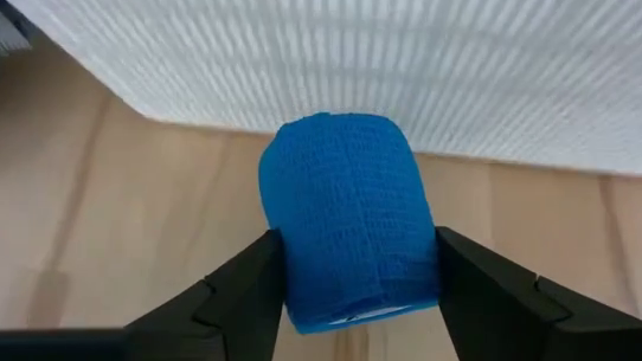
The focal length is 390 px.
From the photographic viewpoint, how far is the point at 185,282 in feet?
0.46

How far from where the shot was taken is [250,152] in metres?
0.16

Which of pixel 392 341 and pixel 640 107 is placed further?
pixel 392 341

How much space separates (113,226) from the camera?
0.488 feet

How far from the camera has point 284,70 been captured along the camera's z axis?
11.2 centimetres

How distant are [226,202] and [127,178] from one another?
43mm

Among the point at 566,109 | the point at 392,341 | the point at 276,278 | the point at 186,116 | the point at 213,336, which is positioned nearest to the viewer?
the point at 213,336

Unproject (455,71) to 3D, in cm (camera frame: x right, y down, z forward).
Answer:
(3.5, -2.9, 10.1)

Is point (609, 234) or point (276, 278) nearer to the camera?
point (276, 278)

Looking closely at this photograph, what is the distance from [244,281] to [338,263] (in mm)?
28

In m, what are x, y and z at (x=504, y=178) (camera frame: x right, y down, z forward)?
(0.074, -0.001, 0.155)

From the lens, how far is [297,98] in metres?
0.13

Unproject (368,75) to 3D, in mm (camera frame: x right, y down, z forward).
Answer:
(14, -30, 109)

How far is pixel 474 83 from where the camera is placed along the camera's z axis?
0.10 metres

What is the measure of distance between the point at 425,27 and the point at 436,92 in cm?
2.9

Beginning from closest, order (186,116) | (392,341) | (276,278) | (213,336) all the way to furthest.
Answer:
(213,336) < (276,278) < (392,341) < (186,116)

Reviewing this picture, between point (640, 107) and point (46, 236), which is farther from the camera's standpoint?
point (46, 236)

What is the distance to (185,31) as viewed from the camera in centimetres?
10.0

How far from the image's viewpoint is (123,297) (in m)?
0.14

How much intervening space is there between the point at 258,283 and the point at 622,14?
0.09 metres

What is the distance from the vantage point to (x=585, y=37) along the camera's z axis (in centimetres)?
8.2

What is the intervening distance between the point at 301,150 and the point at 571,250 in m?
0.11

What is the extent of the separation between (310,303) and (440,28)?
0.07m
